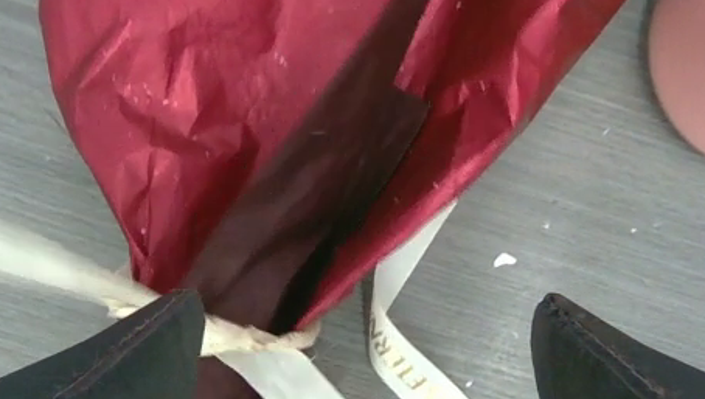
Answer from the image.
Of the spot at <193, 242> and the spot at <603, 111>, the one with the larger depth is the spot at <603, 111>.
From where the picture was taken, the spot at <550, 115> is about 331 mm away.
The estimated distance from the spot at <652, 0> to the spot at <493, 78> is 130 mm.
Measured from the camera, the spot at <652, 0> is 335 mm away.
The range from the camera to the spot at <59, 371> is 97 mm.
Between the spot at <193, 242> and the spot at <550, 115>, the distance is 181 mm.
